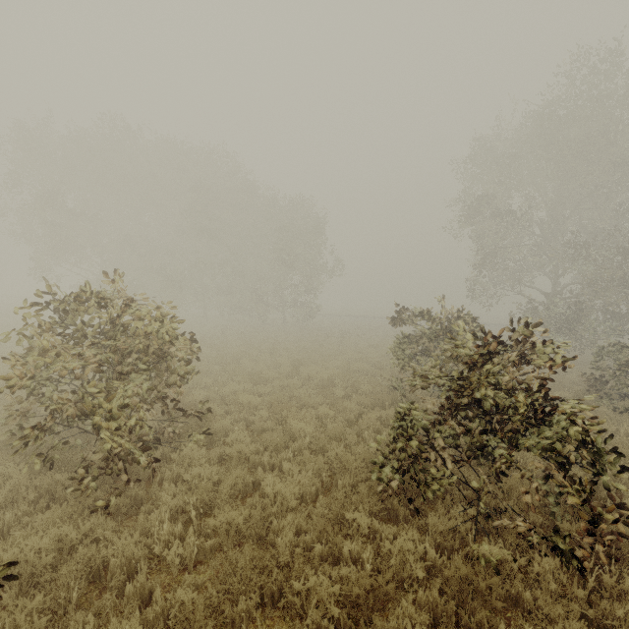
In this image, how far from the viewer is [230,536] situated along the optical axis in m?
4.57

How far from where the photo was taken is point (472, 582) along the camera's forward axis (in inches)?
157

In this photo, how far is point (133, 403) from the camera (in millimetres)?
5105

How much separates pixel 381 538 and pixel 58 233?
95.2 ft

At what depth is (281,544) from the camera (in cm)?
432

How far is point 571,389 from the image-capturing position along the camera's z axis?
12.6 m

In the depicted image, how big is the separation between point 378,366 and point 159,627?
40.9ft

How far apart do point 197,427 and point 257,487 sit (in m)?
2.66

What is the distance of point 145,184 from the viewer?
28.4 meters

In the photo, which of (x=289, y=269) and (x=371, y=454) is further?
(x=289, y=269)

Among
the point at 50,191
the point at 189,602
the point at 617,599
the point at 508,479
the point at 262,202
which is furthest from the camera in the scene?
the point at 262,202

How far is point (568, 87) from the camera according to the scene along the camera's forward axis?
1830cm

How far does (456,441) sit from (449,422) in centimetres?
44

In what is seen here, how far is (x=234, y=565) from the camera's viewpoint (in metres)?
3.87

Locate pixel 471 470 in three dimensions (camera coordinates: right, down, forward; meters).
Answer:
(3.40, 3.38, 6.82)

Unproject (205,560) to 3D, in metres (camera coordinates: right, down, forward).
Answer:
(-1.53, 3.48, 4.44)

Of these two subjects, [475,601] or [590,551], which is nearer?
[475,601]

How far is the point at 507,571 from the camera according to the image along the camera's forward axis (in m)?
4.04

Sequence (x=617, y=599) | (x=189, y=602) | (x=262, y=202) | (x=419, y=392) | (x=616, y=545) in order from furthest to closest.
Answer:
1. (x=262, y=202)
2. (x=419, y=392)
3. (x=616, y=545)
4. (x=617, y=599)
5. (x=189, y=602)

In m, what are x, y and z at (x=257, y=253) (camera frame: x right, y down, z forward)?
(-5.73, -6.12, 31.36)

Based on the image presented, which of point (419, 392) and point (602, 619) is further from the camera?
point (419, 392)

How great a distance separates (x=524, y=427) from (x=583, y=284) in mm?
20763

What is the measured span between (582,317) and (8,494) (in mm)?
22371
